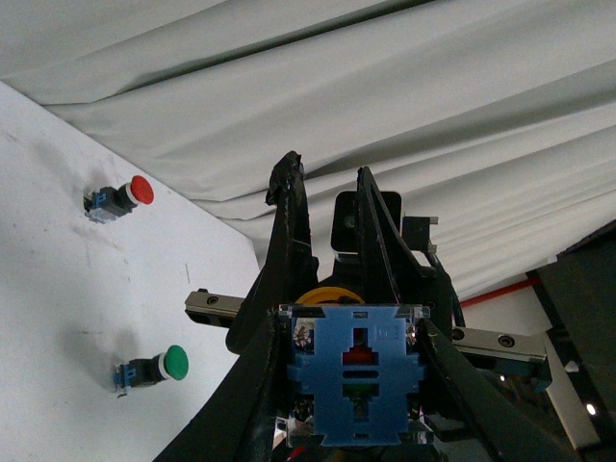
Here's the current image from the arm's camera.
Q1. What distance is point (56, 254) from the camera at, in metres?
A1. 0.408

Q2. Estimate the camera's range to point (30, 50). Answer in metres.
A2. 0.370

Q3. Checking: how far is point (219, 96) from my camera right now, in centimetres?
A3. 48.7

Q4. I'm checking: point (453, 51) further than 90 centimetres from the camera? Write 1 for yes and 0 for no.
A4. 0

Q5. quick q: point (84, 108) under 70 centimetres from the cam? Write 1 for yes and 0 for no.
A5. 1

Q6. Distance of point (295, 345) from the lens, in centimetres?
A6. 8.6

